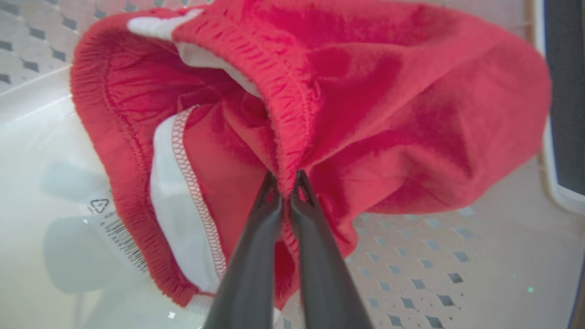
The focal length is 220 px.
Measured point to point, the barcode label @ 119,236 and point 64,253 are 3.0 centimetres apart.
Of the two, point 64,253 and point 147,280, the farther is point 147,280.
The vector from point 57,207 to point 444,281 has a length of 21.7 centimetres.
